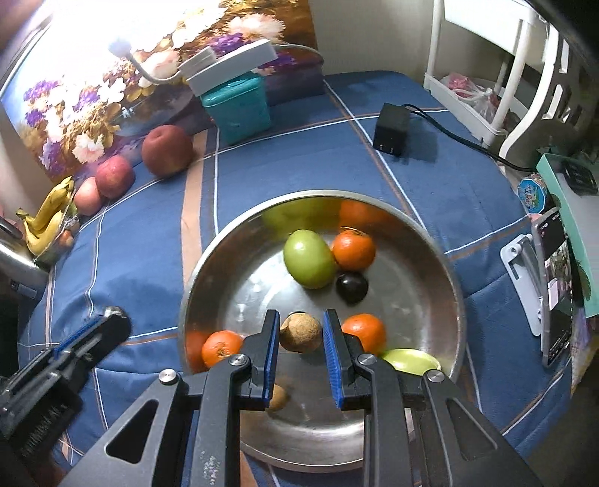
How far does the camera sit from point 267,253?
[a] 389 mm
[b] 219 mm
[b]
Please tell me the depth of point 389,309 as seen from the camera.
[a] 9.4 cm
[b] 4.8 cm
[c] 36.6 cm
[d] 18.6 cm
[d]
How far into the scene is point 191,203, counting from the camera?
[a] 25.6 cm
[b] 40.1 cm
[a]
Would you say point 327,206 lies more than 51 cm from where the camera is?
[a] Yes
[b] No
[b]
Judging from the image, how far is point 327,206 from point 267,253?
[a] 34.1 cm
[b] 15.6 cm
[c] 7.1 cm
[c]
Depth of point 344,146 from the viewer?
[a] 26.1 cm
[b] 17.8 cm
[a]
